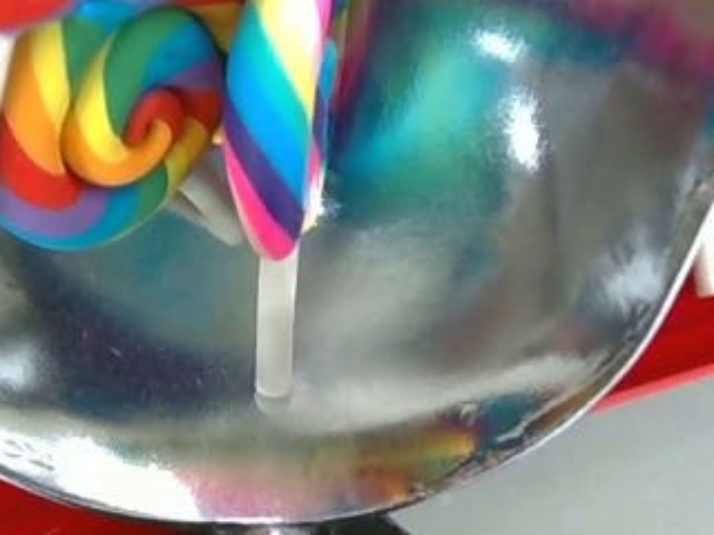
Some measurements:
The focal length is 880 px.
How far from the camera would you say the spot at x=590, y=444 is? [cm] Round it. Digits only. 19
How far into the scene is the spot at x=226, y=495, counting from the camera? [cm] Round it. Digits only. 10
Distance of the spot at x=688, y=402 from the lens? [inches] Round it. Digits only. 8
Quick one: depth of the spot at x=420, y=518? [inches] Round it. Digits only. 7
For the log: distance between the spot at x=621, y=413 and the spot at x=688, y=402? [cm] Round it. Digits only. 2
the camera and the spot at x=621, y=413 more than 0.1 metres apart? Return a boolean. true
